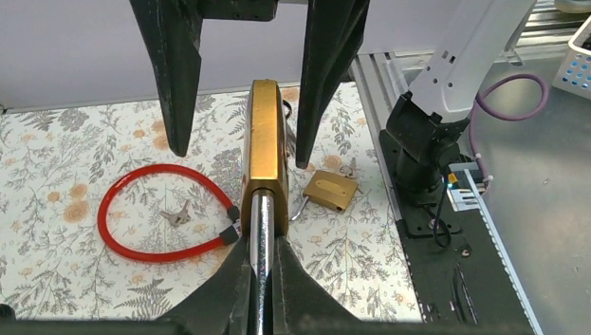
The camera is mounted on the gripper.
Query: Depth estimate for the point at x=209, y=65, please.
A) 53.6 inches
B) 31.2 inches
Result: B
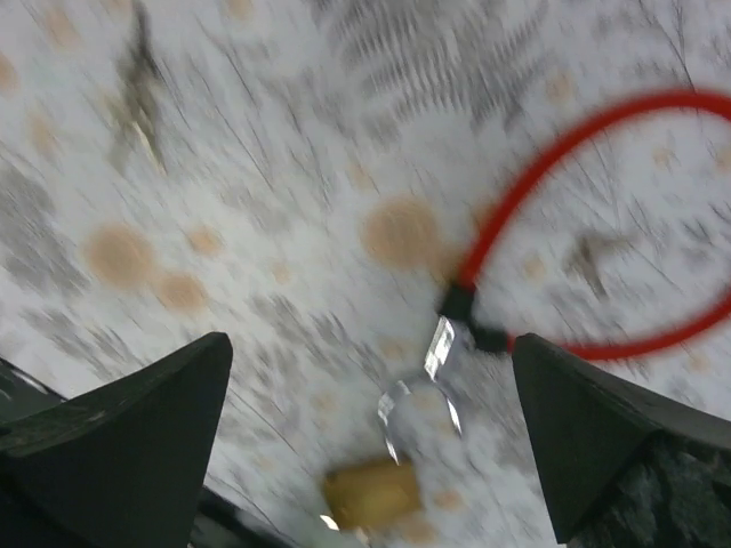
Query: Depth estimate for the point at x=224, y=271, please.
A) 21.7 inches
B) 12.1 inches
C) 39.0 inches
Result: B
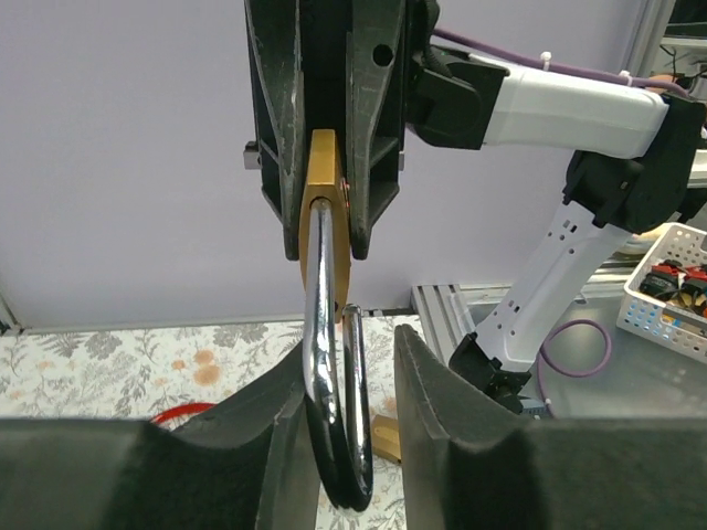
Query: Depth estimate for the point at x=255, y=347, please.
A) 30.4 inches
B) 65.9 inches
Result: A
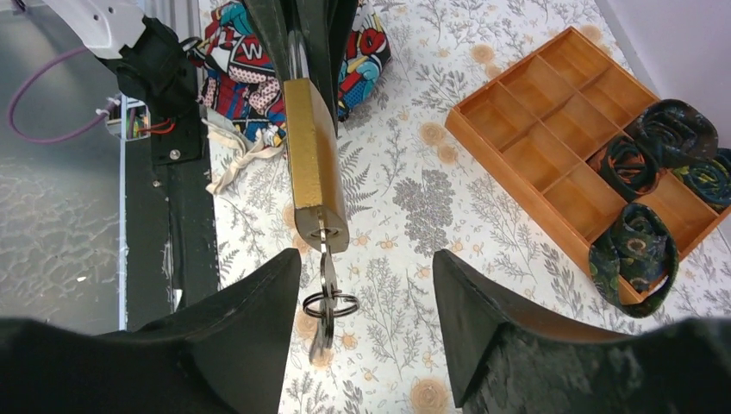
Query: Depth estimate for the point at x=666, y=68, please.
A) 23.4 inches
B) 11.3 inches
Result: A
